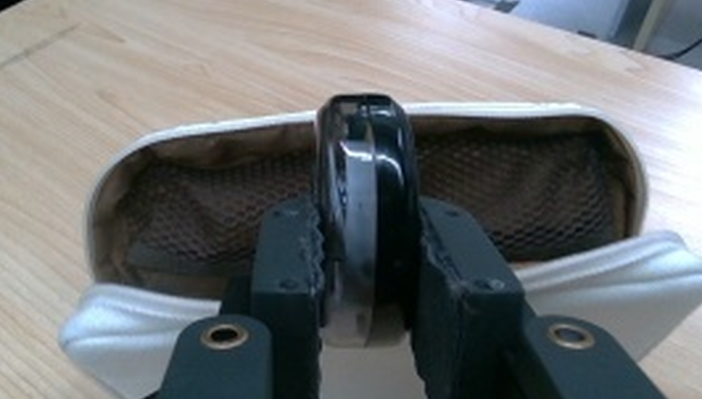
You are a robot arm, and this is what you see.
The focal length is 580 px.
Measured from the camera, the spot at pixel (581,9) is 68 inches away.
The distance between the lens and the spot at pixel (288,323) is 3 inches.
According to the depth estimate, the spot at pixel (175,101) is 15 inches from the camera.
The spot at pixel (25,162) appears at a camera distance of 13 inches.
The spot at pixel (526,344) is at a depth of 3 inches.
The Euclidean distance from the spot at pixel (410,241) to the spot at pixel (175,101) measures 13 inches.
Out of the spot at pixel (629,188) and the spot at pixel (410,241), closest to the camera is the spot at pixel (410,241).
